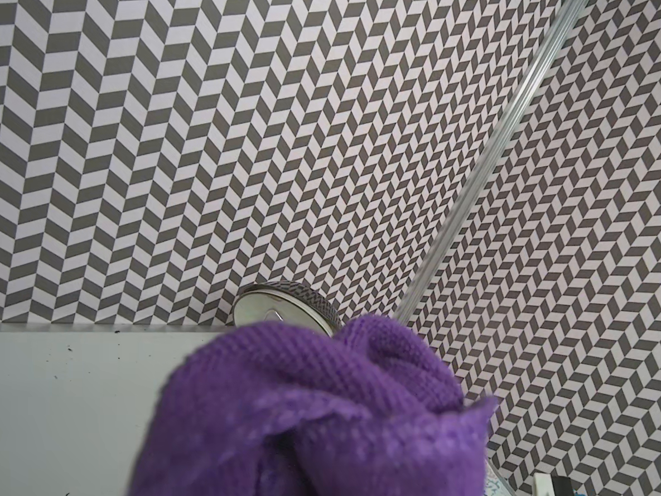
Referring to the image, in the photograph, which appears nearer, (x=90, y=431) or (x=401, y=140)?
(x=90, y=431)

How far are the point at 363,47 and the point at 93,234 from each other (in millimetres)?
477

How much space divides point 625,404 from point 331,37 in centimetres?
76.8

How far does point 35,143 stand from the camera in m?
0.47

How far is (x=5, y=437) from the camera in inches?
17.63

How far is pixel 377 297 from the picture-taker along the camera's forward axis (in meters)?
0.95

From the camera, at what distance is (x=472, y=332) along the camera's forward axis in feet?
2.83

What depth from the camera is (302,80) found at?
0.57m

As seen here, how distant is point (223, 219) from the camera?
0.64 metres

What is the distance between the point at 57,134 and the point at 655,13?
970mm

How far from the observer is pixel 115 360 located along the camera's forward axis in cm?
58.7

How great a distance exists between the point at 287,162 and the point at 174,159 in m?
0.17

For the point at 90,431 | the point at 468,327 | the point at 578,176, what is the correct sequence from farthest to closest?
the point at 468,327
the point at 578,176
the point at 90,431

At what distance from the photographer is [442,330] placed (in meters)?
0.92

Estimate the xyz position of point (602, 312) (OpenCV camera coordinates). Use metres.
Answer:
(0.512, 0.113, 0.662)

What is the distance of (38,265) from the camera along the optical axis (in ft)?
1.78

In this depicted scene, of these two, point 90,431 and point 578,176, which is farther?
point 578,176

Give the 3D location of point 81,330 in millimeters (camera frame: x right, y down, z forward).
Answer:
(-379, 117, 616)

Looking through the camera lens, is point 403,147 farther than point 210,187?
Yes

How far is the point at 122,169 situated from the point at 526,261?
0.76 metres

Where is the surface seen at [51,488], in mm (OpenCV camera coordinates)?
(-287, 233, 421)

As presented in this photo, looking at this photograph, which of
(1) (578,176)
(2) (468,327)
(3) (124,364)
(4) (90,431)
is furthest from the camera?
(2) (468,327)

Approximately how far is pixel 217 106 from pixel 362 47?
0.24 metres
